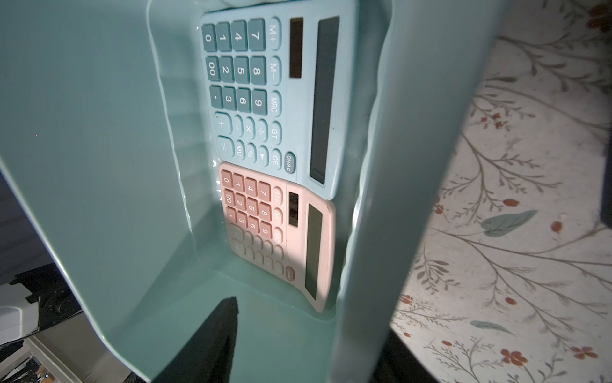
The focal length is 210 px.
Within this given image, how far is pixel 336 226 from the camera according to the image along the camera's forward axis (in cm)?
19.7

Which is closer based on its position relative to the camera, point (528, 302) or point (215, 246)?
point (528, 302)

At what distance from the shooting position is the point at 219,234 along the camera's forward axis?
0.899ft

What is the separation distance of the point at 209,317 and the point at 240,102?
6.44 inches

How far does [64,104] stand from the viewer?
137mm

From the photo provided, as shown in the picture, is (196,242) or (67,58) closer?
(67,58)

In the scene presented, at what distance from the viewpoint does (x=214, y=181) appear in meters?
0.25

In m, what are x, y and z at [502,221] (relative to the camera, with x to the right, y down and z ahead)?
(0.157, 0.024, 0.163)

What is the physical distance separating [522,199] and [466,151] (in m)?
0.05

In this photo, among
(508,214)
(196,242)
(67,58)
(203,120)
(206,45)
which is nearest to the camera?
(67,58)

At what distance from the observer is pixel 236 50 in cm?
17.8

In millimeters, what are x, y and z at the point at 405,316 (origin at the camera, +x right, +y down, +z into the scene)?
(120, 131, 234)

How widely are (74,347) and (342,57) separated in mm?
878

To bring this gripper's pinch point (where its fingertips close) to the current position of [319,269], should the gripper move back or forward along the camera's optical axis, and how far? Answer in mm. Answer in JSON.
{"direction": "forward", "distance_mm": 119}

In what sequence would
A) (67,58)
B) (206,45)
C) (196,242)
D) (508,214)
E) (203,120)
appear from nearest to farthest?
(67,58)
(508,214)
(206,45)
(203,120)
(196,242)

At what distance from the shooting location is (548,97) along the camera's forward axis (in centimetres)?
12.9

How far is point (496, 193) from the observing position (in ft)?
0.52

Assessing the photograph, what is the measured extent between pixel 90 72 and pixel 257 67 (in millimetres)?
113

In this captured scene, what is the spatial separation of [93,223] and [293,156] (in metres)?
0.16

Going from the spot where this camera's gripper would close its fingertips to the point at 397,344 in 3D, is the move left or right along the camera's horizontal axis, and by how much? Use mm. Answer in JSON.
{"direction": "right", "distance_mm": 32}

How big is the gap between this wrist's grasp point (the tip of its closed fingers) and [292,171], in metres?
0.12

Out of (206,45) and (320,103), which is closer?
(320,103)

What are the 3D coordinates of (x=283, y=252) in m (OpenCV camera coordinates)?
(-0.015, 0.066, 0.234)

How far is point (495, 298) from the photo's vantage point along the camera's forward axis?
189 millimetres

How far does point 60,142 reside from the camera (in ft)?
0.46

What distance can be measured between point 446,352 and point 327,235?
18.7 cm

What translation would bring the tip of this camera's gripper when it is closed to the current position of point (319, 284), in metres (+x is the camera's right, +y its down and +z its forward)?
(0.023, 0.041, 0.125)
